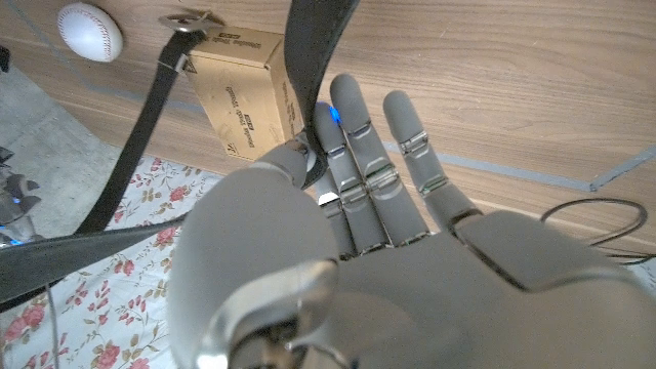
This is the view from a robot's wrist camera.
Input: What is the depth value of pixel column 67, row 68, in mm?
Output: around 518mm
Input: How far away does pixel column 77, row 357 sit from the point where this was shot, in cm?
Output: around 52.5cm
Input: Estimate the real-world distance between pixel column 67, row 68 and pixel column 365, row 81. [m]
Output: around 0.685m
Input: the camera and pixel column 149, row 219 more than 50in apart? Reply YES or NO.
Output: NO
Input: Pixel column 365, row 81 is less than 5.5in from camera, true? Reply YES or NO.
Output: NO
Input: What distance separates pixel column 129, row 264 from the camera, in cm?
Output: around 62.3cm
